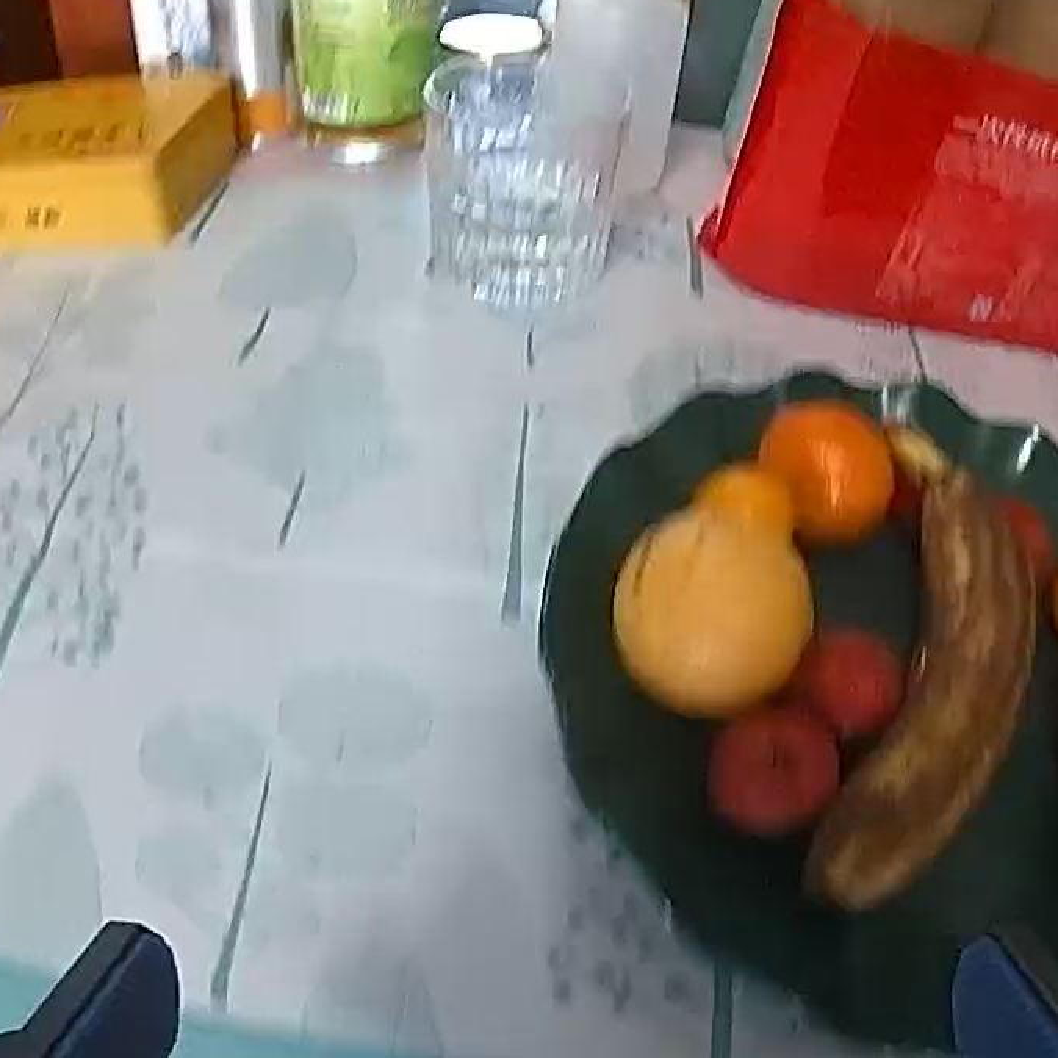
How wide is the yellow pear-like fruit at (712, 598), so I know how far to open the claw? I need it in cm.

About 5.2 cm

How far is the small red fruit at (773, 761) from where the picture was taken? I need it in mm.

About 241 mm

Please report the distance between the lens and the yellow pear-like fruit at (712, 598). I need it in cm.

About 24.3 cm

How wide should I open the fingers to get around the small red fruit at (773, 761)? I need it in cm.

About 3.4 cm

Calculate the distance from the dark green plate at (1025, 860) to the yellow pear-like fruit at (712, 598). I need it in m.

About 0.125 m

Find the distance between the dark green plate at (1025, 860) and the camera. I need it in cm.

About 25.7 cm

